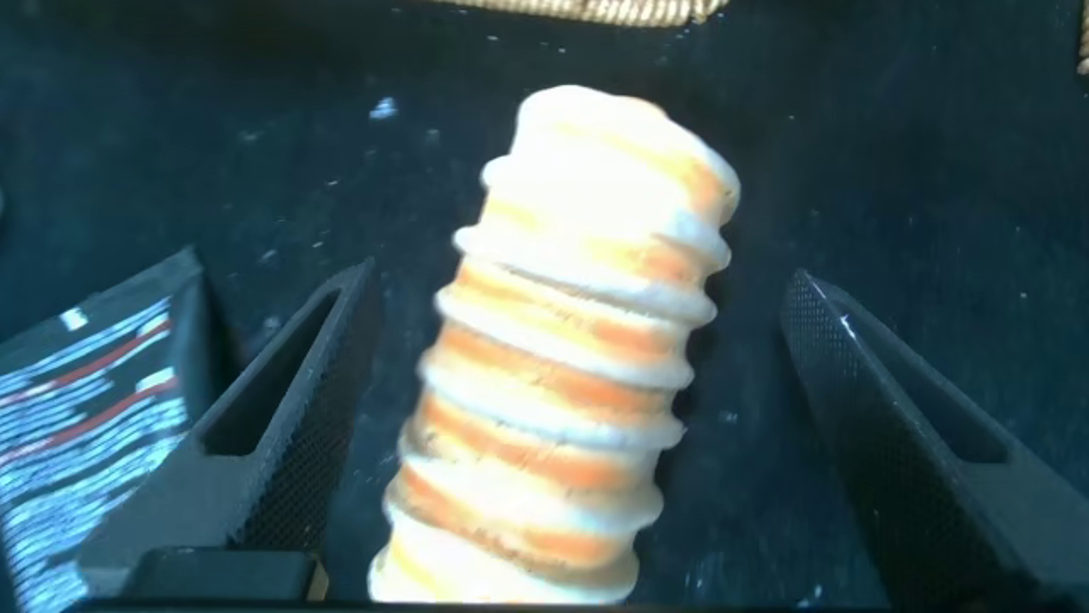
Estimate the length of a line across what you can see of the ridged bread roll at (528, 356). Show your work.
Physical size ≈ 5.5 cm
Edge pixels: (439, 333), (676, 394)
Size in the image = √((676 - 439)² + (394 - 333)²) = 245 px
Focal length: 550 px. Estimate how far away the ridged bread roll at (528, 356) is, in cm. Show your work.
Depth = focal length · physical size / size in the image = 550 · 5.5 / 245 = 12.3 cm
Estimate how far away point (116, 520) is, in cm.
6.7
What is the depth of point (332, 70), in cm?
14.7
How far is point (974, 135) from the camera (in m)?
0.139
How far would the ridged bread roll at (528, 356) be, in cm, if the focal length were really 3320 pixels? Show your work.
Depth = focal length · physical size / size in the image = 3320 · 5.5 / 245 = 74.5 cm
